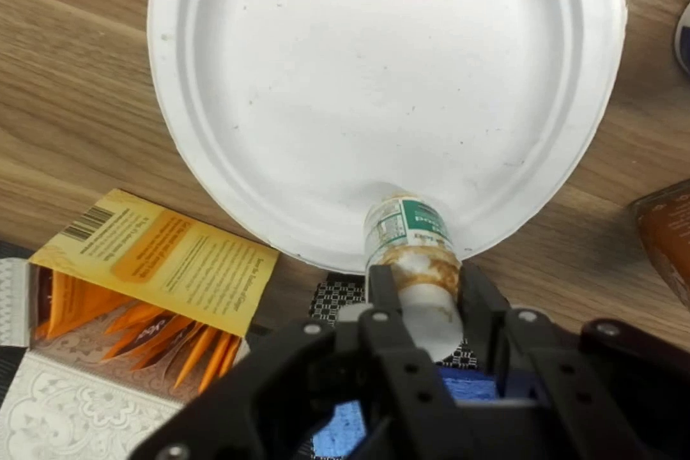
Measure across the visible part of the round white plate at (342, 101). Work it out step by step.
Real size ~ 21.0 cm
Opposite edges: (172, 136), (591, 136)
Size in pixels = 591 - 172 = 419 px
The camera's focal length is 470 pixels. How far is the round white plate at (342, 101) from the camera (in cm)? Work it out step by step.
Depth = focal length * real size / size in pixels = 470 * 21.0 / 419 = 23.6 cm
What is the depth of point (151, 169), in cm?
28.3
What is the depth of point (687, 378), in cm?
10.0
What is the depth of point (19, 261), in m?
0.23
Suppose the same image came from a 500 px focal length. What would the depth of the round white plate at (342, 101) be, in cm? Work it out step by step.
Depth = focal length * real size / size in pixels = 500 * 21.0 / 419 = 25.1 cm
